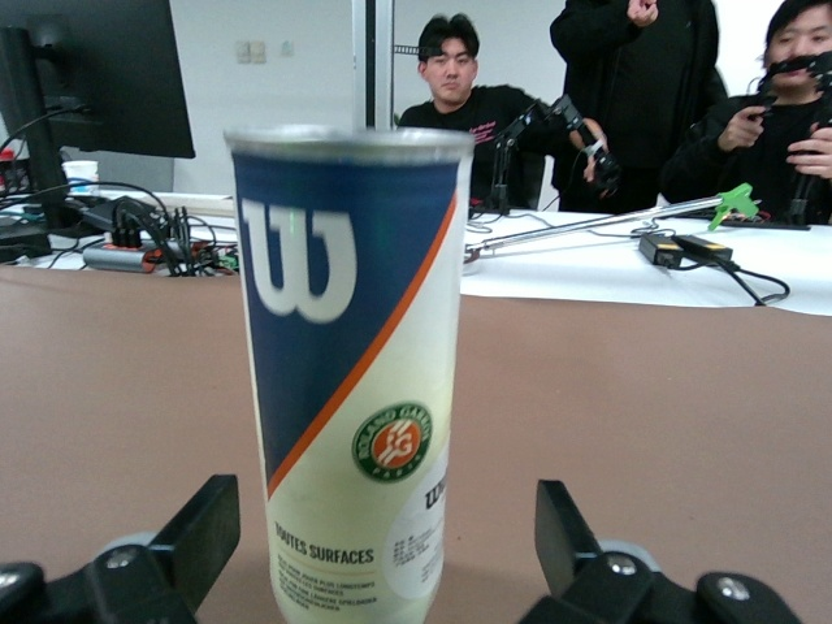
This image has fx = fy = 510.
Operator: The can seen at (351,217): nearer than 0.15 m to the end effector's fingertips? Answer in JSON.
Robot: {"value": true}
